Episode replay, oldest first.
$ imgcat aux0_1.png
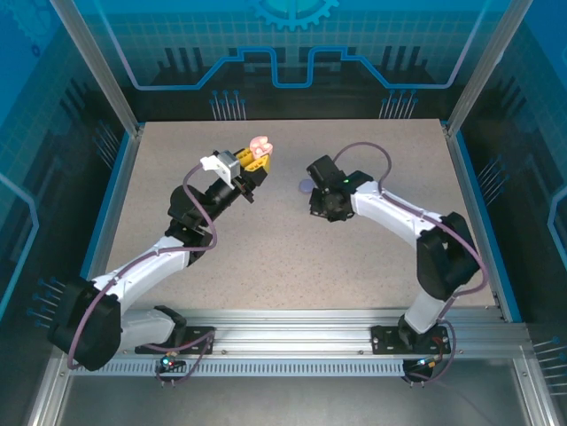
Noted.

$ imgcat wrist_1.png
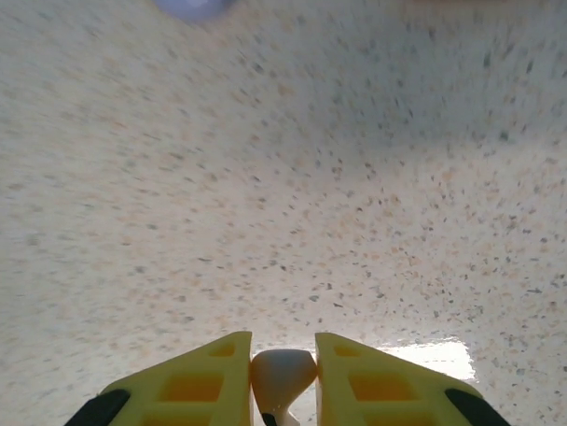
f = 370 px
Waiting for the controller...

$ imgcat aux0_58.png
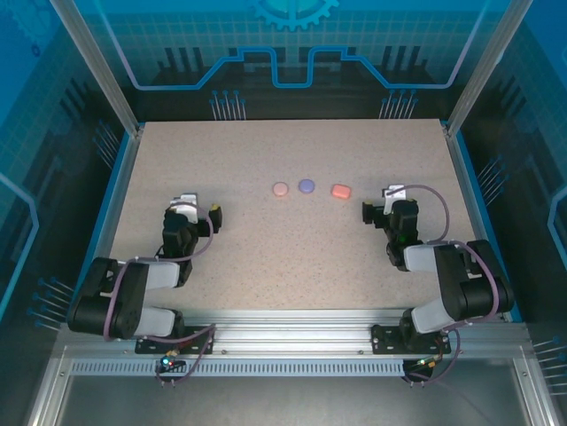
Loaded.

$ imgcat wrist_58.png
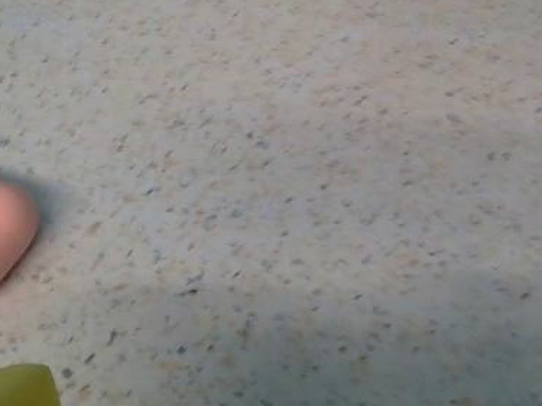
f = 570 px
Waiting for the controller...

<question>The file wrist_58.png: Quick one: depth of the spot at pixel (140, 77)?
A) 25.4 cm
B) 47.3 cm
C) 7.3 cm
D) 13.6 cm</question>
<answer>A</answer>
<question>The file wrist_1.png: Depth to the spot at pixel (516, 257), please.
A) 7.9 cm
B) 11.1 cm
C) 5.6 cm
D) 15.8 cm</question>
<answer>D</answer>
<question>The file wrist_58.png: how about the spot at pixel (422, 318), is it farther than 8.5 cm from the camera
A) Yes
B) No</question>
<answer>A</answer>
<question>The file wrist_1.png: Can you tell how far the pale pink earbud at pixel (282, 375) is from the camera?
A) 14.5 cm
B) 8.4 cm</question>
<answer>B</answer>
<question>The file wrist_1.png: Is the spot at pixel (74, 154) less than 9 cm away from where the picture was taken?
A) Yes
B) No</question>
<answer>B</answer>
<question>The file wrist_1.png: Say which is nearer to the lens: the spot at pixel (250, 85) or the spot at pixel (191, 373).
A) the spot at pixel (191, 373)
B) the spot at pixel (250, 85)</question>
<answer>A</answer>
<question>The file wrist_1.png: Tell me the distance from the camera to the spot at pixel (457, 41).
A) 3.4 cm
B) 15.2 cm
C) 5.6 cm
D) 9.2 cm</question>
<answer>B</answer>
